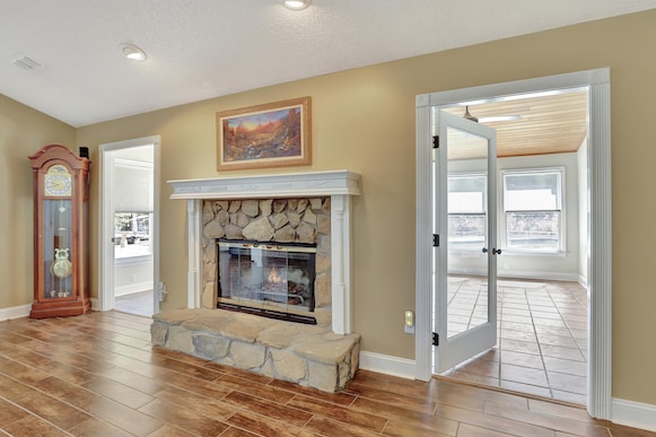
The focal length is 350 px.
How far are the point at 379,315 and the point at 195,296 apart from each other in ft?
6.53

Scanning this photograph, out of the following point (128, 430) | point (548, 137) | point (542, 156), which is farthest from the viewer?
point (542, 156)

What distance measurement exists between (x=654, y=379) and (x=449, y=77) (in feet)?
7.58

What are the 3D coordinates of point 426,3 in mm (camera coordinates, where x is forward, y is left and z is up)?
(2256, -614, 1346)

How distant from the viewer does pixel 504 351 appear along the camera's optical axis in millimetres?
3283

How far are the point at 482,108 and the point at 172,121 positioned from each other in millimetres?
3725

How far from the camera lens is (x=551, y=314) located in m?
4.52

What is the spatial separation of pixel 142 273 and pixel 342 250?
4484 mm

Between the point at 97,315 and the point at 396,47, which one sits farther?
the point at 97,315

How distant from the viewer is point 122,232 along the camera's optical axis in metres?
5.84

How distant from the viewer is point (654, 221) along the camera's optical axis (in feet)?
7.02

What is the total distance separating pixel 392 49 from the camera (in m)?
2.69

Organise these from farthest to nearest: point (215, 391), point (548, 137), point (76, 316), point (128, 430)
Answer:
point (548, 137)
point (76, 316)
point (215, 391)
point (128, 430)

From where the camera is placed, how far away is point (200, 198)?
353cm

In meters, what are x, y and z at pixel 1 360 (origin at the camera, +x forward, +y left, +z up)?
(2.87, 2.79, -1.22)

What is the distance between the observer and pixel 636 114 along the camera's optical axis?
218 cm

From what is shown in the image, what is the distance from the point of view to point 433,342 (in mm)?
2739

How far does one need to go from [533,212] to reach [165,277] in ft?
22.9

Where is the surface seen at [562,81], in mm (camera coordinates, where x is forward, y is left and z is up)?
(2326, -1506, 876)

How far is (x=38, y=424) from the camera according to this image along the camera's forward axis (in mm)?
1996

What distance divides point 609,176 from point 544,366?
1676 mm

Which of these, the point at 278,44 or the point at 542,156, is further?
the point at 542,156

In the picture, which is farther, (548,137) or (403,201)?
(548,137)
